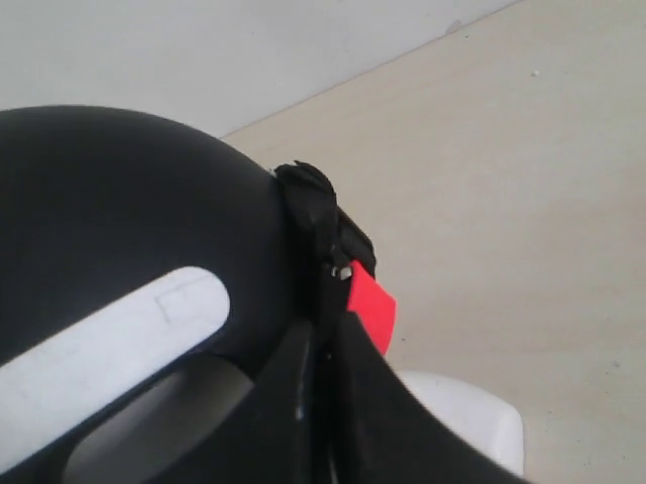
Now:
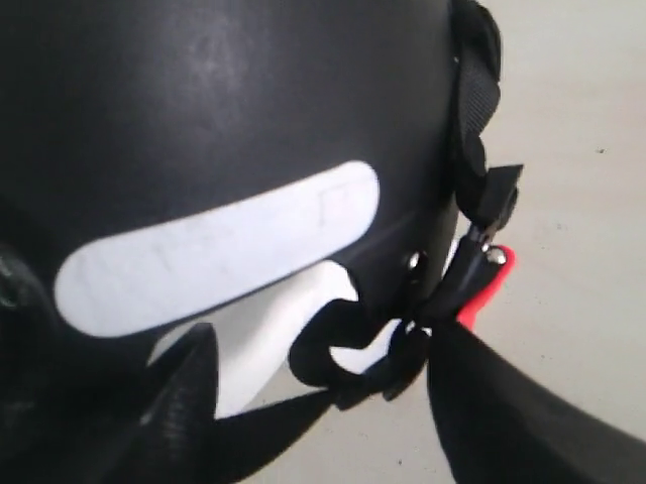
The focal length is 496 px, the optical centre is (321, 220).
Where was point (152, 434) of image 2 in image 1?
on the gripper
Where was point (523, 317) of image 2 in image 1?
[610, 463]
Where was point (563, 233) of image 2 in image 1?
[623, 355]
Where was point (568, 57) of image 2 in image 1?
[567, 168]
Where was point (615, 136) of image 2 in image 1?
[642, 238]
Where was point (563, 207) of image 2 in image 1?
[614, 325]
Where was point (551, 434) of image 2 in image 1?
on the gripper
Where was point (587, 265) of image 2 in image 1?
out of view
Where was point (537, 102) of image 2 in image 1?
[550, 218]
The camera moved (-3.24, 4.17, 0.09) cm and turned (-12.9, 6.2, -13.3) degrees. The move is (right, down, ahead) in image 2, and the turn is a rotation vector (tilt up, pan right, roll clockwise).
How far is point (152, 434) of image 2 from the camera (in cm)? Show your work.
Same point in image 1: it moves with the camera, so can't triangulate
Depth by eye ≈ 8.0 cm
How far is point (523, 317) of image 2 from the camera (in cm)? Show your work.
Same point in image 1: (610, 463)
Lens distortion: small
Without the rotation = (610, 463) rotated by (12.9, -6.2, 13.3) degrees = (479, 374)
Shift in y = 374 - 317 = 57 px
Pixels from centre = 374 - 220 = 154 px
Depth = (focal length * move down - pixels from centre * move ahead) / shift = (496 * 4.17 - 154 * 0.09) / 57 = (2068.32 - 13.86) / 57 = 2054.46 / 57 = 36.0 cm
